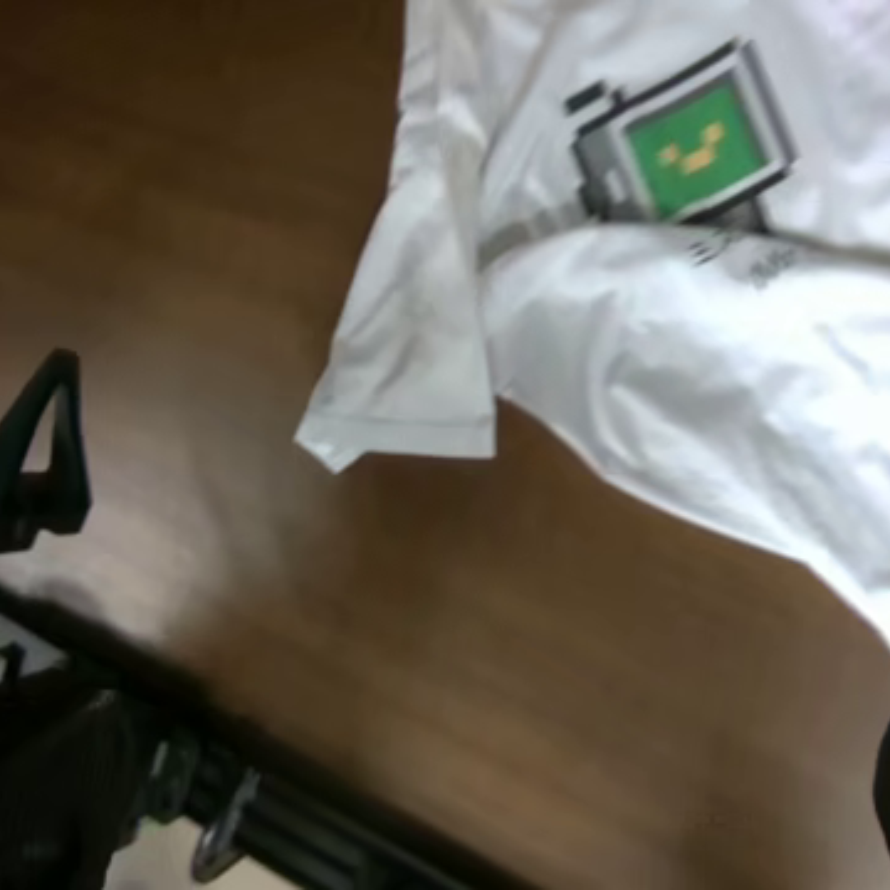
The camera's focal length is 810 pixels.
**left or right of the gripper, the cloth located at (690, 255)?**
right

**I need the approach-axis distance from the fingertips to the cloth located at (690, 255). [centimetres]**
36.8 centimetres

